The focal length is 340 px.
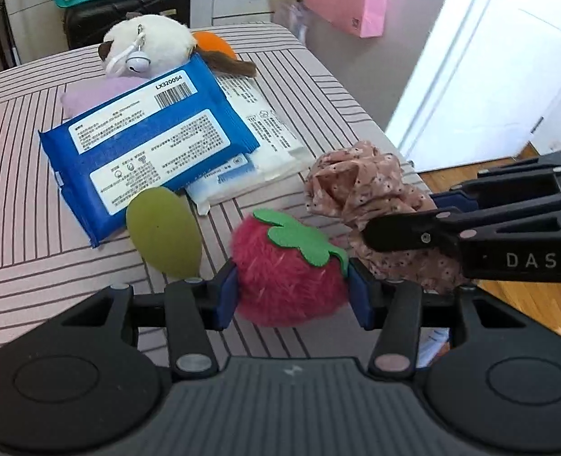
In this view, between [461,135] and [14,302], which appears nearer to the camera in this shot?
[14,302]

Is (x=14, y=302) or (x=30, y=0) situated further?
(x=30, y=0)

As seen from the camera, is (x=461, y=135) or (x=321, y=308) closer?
(x=321, y=308)

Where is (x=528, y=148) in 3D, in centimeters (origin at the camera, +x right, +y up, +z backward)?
(126.0, 36.7, -134.2)

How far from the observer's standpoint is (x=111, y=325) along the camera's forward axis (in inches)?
2.96

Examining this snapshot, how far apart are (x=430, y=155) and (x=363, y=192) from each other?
111.7 centimetres

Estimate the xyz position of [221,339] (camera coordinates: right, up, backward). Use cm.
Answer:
(-3.4, -6.5, -18.5)

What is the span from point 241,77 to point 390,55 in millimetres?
701

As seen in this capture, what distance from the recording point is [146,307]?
0.095m

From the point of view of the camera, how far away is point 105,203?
7.36 inches

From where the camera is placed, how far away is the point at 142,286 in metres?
0.192

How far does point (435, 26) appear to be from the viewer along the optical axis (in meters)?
0.635

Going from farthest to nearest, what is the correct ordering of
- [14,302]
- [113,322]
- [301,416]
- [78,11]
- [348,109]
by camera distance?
[78,11] > [348,109] > [14,302] > [113,322] > [301,416]

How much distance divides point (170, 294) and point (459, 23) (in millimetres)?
883

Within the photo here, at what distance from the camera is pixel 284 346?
18.8 centimetres

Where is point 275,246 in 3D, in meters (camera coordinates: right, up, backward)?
(-0.002, -0.008, -0.149)

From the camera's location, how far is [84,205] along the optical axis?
0.598 ft

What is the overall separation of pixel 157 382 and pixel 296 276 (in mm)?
90

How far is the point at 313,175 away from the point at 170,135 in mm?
99

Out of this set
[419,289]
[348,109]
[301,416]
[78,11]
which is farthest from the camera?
[78,11]

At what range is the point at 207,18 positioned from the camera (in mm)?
1014

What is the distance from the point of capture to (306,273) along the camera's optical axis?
0.142 meters

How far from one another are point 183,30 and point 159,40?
2.8 centimetres
